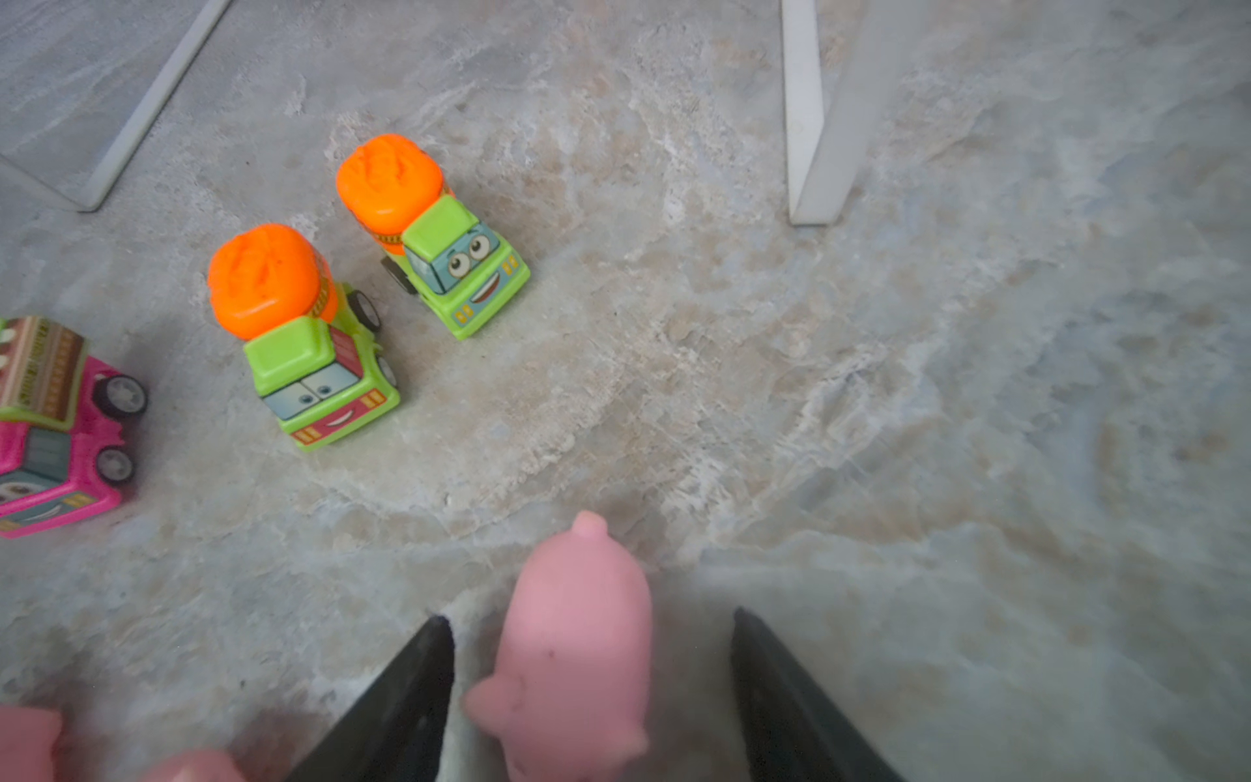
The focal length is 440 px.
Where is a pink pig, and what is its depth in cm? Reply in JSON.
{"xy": [562, 698], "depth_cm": 7.6}
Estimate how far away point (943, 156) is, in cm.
13.8
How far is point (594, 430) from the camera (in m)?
0.121
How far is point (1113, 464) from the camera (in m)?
0.102
